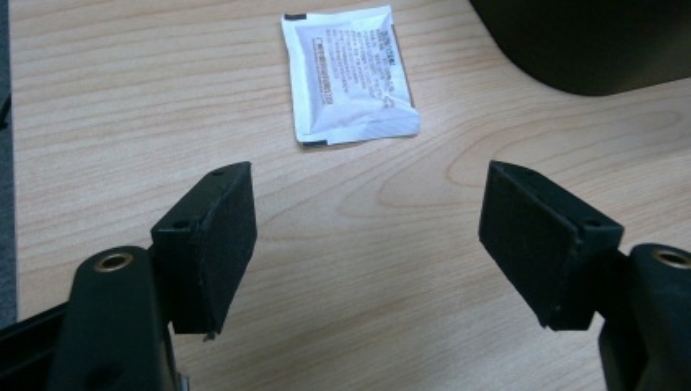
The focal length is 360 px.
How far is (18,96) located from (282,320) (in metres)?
0.129

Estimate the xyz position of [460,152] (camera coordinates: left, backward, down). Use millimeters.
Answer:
(-47, -144, -18)

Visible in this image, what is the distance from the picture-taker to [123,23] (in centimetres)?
15.1

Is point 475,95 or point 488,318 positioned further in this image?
point 475,95

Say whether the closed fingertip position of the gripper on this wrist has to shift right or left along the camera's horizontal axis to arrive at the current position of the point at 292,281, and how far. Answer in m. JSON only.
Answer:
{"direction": "left", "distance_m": 0.027}

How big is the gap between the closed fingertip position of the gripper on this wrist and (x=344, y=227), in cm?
2.0

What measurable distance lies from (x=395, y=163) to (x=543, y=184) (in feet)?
0.199

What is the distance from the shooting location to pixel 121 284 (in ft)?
0.205

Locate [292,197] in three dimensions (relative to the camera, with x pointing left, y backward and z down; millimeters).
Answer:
(19, -128, 1)

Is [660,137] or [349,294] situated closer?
[349,294]

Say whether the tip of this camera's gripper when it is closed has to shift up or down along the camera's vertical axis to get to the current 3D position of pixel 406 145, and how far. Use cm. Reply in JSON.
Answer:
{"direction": "up", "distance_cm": 2.2}

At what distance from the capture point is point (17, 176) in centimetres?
11.9

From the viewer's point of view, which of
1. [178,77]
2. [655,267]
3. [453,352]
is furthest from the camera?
[178,77]

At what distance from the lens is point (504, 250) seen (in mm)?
93

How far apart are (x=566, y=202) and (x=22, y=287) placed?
152 millimetres

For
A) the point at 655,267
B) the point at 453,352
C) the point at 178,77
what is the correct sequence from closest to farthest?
the point at 655,267 → the point at 453,352 → the point at 178,77

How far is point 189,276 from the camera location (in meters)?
0.071

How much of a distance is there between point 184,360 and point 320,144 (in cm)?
8.5

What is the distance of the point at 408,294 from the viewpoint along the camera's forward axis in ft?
0.390

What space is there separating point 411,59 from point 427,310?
11.0 cm

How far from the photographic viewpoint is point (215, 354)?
10.5 cm

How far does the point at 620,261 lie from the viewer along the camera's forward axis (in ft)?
0.227

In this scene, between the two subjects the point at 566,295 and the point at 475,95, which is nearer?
the point at 566,295

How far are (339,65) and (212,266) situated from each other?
10.4 centimetres

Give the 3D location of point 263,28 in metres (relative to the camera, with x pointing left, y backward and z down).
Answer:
(0.037, -0.158, -0.075)

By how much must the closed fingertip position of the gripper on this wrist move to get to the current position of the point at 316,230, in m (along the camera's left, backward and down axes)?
(0.020, -0.012, 0.010)

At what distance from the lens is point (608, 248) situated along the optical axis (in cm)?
6.9
